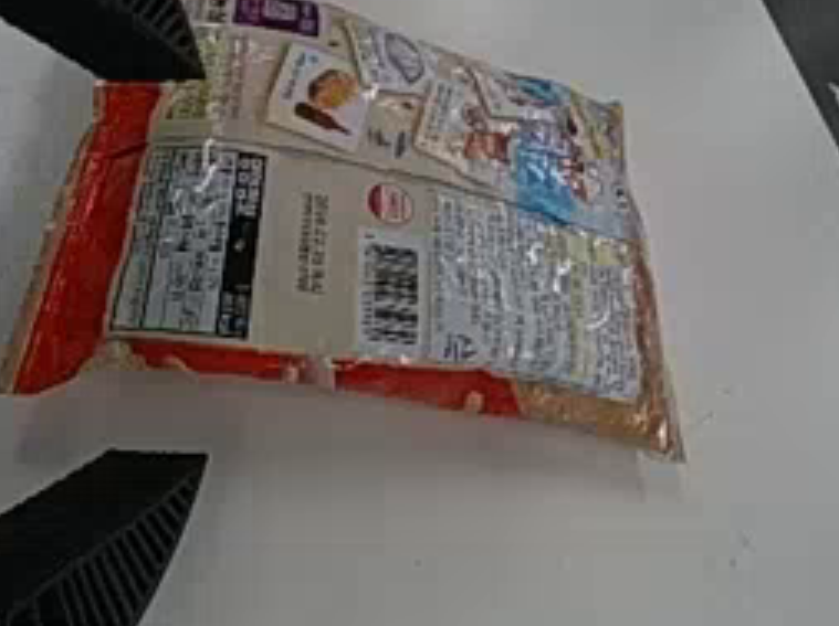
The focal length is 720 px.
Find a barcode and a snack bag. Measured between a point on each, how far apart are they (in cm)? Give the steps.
Barcode: at (389, 296), depth ≈ 21.6 cm
Snack bag: at (346, 223), depth ≈ 21.9 cm
Gap in the image plane ≈ 2.6 cm
Depth gap = 21.9 - 21.6 = 0.3 cm
Straight-line distance = √(gap in the image plane² + depth gap²) = √(2.6² + 0.3²) = 2.6 cm
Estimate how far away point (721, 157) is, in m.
0.439
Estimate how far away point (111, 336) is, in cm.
18.3
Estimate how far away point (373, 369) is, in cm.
20.8
